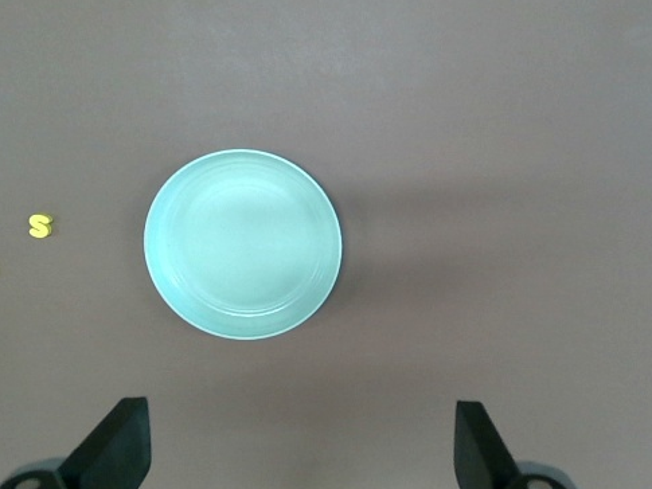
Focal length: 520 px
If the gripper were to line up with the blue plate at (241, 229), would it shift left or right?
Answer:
Left!
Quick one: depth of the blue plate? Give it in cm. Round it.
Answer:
54 cm from the camera.
